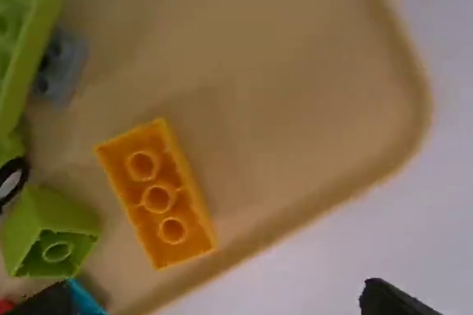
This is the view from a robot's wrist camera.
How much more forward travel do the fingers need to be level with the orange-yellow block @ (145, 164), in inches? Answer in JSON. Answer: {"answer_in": 2.1}
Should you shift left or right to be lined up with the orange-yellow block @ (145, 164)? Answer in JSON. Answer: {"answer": "left"}
